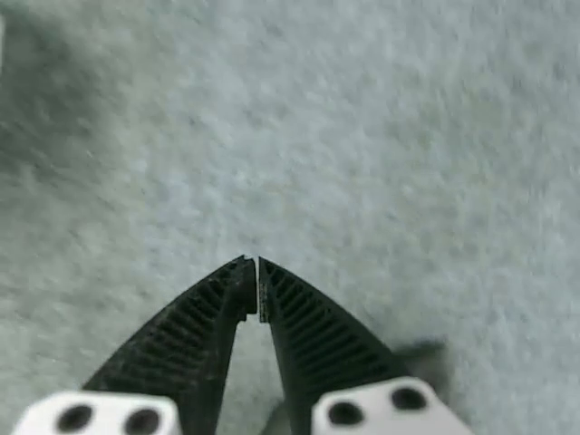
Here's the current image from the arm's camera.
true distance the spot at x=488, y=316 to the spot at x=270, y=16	9.4 inches
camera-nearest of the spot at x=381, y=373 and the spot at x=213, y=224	the spot at x=381, y=373
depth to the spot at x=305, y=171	9.9 inches
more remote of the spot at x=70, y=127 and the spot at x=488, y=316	the spot at x=488, y=316
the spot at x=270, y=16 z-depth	9.1 inches
